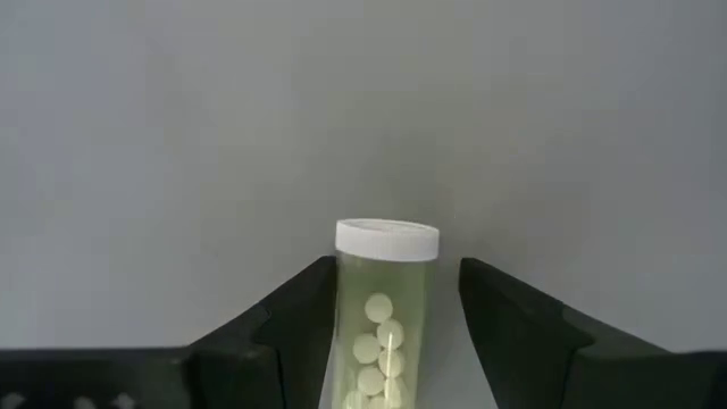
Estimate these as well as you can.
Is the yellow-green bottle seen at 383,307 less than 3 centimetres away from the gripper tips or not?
Yes.
